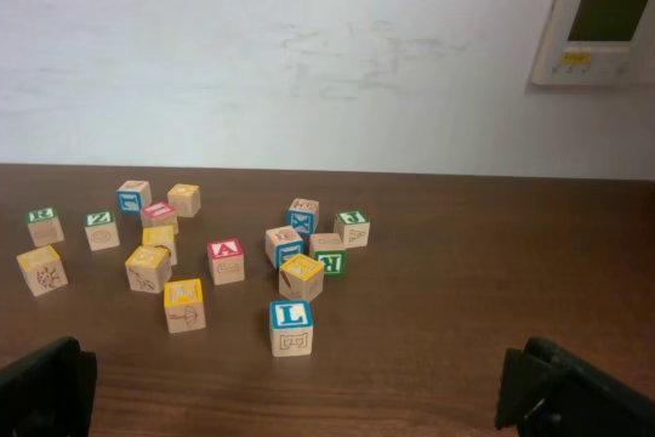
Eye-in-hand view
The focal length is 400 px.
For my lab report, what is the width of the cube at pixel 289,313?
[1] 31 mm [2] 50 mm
1
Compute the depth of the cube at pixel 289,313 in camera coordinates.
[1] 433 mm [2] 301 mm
2
